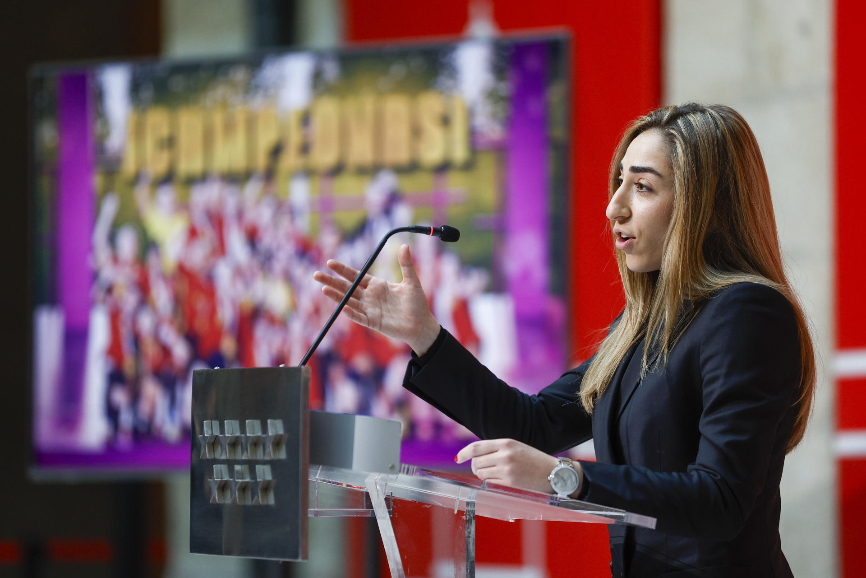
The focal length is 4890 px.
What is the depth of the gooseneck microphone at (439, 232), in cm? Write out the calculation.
Edge pixels: (299, 363), (459, 232)
Actual span parallel to the image plane ~ 26.1 cm
Apparent span = sqrt((459 - 299)**2 + (363 - 232)**2) = 207 px
Depth = focal length * actual span / apparent span = 4890 * 26.1 / 207 = 616.6 cm
